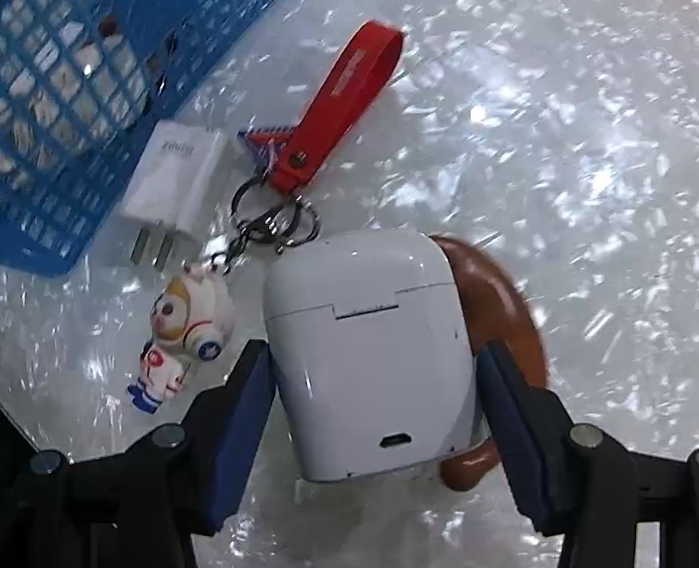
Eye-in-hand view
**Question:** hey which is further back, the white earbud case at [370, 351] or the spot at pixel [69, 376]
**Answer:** spot at pixel [69, 376]

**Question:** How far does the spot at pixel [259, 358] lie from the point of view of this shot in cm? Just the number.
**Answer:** 10.8

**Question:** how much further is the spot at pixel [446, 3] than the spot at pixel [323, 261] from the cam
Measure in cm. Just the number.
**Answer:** 10.0

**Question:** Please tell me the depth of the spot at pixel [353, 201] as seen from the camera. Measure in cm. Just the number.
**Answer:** 18.3

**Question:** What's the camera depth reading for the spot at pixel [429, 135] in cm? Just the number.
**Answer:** 19.0

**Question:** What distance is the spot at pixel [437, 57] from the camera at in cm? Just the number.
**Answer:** 20.0

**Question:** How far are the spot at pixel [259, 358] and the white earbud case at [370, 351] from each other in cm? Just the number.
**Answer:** 2.8

